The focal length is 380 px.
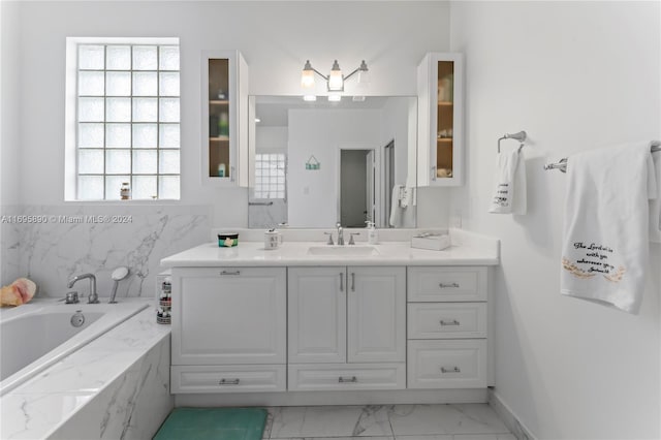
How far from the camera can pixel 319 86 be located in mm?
2680

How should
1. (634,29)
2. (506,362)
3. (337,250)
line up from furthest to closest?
(337,250), (506,362), (634,29)

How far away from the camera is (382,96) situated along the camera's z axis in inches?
106

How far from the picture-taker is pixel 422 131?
2.56 metres

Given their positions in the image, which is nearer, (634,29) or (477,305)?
(634,29)

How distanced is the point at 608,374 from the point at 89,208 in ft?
10.1

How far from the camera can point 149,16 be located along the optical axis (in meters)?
2.66

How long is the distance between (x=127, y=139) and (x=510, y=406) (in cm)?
306

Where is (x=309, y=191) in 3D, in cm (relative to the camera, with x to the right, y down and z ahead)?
(-15, -20, 267)

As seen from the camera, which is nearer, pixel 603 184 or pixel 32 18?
pixel 603 184

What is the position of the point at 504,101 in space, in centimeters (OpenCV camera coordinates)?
(90, -61, 195)

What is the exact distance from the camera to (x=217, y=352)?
6.54 feet

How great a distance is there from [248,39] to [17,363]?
8.35 ft

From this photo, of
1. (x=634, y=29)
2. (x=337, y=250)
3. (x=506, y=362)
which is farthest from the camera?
(x=337, y=250)

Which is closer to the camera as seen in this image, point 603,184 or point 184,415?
point 603,184

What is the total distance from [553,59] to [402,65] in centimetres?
129

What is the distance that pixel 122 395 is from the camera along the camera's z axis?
1.54 meters

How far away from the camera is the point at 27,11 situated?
2.63 metres

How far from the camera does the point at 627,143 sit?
1168 mm

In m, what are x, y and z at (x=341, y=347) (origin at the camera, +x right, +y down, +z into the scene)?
(0.06, 0.68, 2.01)

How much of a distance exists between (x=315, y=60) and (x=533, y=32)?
1.45 meters

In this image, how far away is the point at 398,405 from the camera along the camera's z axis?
2096 millimetres

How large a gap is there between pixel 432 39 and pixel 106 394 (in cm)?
282
